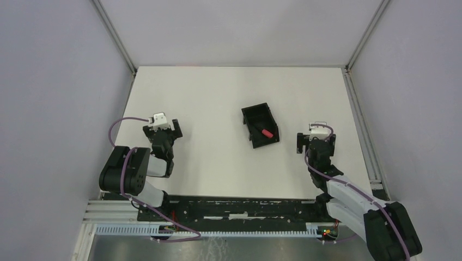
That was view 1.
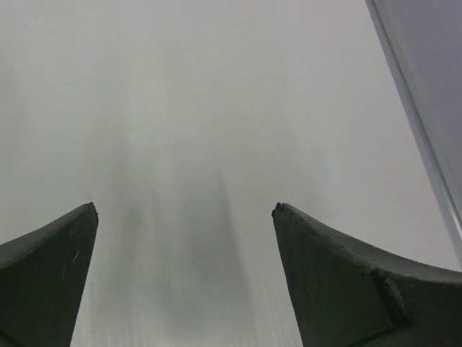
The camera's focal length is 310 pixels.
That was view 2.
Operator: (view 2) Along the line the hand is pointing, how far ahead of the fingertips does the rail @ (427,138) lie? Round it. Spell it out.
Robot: fifteen centimetres
